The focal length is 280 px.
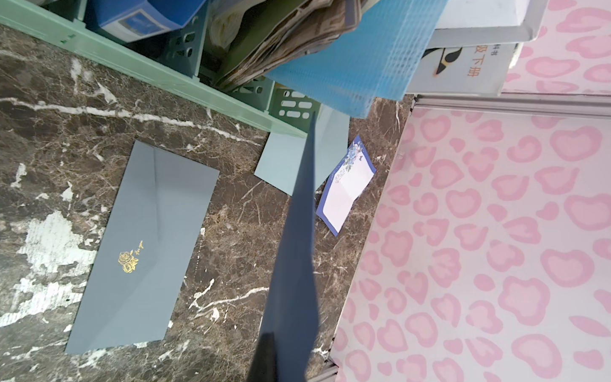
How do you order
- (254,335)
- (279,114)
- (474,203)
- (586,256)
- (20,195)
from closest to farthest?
(20,195), (279,114), (254,335), (586,256), (474,203)

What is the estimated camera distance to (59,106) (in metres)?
0.225

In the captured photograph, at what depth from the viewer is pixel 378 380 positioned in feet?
2.455

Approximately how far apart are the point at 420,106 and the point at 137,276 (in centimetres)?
78.3

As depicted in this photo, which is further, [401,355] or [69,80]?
[401,355]

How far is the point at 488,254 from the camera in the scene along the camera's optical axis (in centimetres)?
67.3

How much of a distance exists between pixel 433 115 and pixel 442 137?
0.213ft

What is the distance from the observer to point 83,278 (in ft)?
0.887

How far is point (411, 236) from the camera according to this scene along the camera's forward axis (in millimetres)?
771

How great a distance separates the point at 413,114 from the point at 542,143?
288 mm

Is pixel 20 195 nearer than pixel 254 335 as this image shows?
Yes

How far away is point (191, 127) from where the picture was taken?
31.9 centimetres

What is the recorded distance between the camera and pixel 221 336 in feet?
1.433

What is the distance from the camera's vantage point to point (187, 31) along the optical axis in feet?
0.774

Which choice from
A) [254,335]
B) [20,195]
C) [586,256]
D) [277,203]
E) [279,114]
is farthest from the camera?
[586,256]

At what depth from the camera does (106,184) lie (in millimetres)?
266

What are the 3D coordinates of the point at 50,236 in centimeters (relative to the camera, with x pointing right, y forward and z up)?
(-23.7, 24.0, -3.9)

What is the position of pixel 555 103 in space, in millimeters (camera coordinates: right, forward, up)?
(509, 636, 169)

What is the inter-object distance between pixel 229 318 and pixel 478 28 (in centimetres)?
44.6

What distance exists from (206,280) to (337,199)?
0.978 ft

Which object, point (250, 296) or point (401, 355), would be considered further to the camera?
point (401, 355)

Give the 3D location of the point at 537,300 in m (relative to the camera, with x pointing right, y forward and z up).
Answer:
(0.455, 0.615, -0.203)

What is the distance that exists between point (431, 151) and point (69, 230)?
2.555ft
